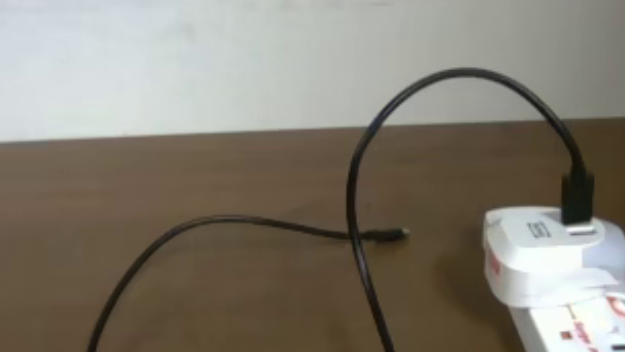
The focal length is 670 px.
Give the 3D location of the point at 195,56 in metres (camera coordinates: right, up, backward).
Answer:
(-0.106, 0.108, -0.609)

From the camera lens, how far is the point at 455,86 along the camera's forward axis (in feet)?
2.076

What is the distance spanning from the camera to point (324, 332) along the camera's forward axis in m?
0.377

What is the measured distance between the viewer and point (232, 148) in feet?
2.005

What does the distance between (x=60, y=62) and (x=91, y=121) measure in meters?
0.061

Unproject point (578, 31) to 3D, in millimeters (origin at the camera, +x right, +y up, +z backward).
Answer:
(240, 129, -606)

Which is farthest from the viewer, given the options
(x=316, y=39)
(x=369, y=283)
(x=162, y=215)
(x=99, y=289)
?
(x=316, y=39)

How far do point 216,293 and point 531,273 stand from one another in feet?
0.621

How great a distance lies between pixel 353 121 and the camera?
0.643 m

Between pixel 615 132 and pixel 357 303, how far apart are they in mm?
350

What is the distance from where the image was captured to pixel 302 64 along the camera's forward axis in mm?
616

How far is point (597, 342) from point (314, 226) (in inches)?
8.50

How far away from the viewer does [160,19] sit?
1.949 feet

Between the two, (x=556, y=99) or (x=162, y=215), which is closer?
(x=162, y=215)

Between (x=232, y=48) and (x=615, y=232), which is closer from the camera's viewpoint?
(x=615, y=232)

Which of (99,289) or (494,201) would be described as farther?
(494,201)

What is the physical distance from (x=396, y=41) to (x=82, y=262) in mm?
333

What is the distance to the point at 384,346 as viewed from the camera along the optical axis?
35.7 cm

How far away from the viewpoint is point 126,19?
0.593m

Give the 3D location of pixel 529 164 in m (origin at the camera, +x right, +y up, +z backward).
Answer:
(0.182, 0.009, -0.560)

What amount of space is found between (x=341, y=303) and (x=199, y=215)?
0.153 m

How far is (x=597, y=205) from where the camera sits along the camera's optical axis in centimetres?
49.5

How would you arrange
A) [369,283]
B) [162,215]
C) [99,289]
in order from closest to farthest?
[369,283] < [99,289] < [162,215]
